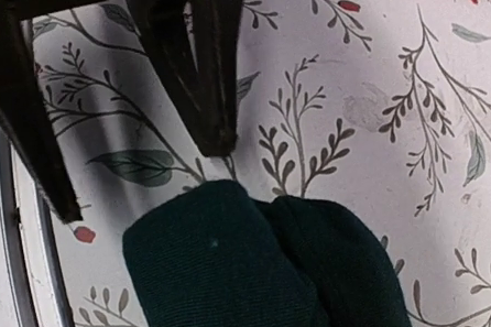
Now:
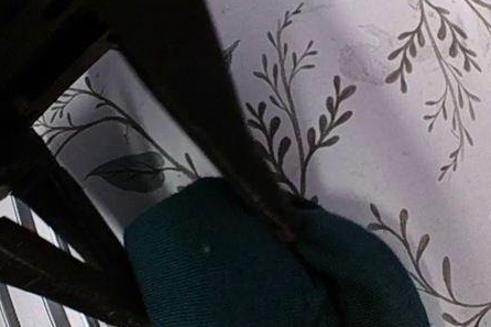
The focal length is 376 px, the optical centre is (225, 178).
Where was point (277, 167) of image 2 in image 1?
[281, 185]
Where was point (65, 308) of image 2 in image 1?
[34, 292]
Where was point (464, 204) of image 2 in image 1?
[433, 238]
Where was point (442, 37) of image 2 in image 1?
[426, 105]
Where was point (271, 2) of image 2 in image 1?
[291, 48]
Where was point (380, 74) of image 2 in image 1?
[375, 124]
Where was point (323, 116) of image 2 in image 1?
[324, 148]
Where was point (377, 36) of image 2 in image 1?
[375, 94]
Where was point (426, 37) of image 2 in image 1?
[414, 103]
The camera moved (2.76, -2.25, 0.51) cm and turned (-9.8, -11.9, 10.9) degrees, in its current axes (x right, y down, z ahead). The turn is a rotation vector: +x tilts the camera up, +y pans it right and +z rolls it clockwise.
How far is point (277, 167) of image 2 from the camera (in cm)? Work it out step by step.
Same point in image 1: (281, 185)
Lens distortion: small
With the camera's turn undone = (281, 185) rotated by (9.8, 11.9, -10.9) degrees = (360, 100)
Disparity in x = 360 - 277 = 83 px
Pixels from centre = 360 - 225 = 135 px
Depth = (focal length * move right - pixels from centre * move ahead) / disparity = (376 * 2.76 - 135 * 0.51) / 83 = (1037.76 - 68.85) / 83 = 968.91 / 83 = 11.7 cm
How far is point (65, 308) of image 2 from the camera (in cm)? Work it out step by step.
Same point in image 1: (34, 292)
Lens distortion: too large to triangulate
Estimated depth ~ 13.4 cm
